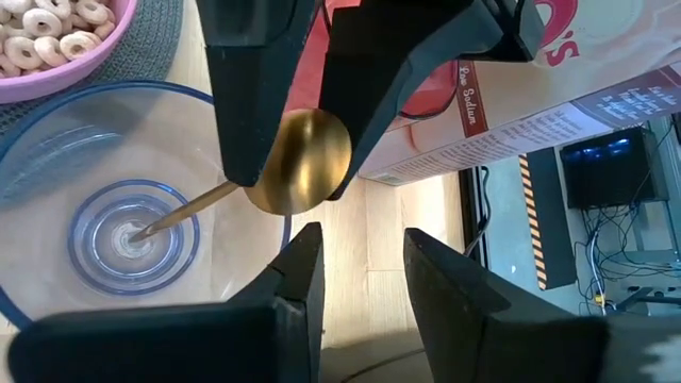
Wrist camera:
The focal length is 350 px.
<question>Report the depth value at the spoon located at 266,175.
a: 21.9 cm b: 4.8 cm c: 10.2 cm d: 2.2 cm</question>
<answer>c: 10.2 cm</answer>
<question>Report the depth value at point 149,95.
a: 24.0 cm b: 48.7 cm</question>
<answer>a: 24.0 cm</answer>
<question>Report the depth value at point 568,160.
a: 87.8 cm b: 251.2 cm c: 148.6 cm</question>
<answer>b: 251.2 cm</answer>
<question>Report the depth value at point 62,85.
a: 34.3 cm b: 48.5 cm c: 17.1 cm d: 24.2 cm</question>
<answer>c: 17.1 cm</answer>
